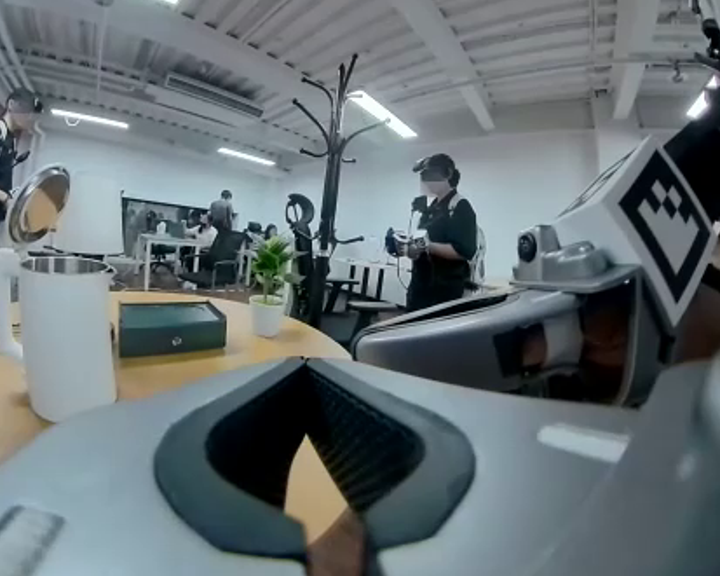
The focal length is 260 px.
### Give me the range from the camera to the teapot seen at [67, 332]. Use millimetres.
207 millimetres

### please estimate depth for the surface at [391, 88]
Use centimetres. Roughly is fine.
270 centimetres

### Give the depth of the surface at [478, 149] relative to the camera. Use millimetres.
3215 millimetres

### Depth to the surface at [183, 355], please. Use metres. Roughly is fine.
0.51 metres

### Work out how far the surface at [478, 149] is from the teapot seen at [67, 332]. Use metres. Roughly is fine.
4.07 metres

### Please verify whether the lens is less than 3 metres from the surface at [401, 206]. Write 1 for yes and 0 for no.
0

